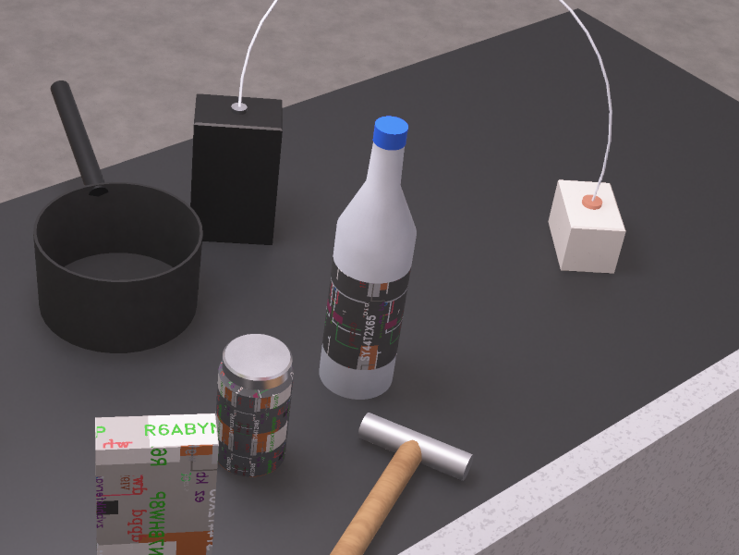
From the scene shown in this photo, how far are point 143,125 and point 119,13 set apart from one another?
0.51 m

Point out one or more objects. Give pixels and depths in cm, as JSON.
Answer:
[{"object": "pot", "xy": [115, 250], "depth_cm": 153.0}, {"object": "hammer", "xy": [396, 475], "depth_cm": 128.6}]

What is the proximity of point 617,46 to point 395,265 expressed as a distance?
89.3cm

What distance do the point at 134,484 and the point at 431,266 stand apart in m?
0.57

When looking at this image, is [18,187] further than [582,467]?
Yes

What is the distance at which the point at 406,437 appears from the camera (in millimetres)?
1327

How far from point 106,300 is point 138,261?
0.17 metres

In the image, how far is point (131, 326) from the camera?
4.566 ft

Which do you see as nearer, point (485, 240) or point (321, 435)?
point (321, 435)

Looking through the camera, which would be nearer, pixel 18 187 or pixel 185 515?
pixel 185 515

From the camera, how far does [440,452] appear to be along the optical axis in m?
1.32

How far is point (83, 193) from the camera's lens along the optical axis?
147.0cm

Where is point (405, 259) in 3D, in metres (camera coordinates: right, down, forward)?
(0.033, -0.017, 1.304)

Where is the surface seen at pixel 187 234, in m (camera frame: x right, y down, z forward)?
(-0.194, -0.046, 1.478)

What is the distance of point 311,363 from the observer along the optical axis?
4.700 ft

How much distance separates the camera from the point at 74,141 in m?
1.51

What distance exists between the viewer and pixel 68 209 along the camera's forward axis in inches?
57.74

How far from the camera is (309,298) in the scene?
4.969 feet
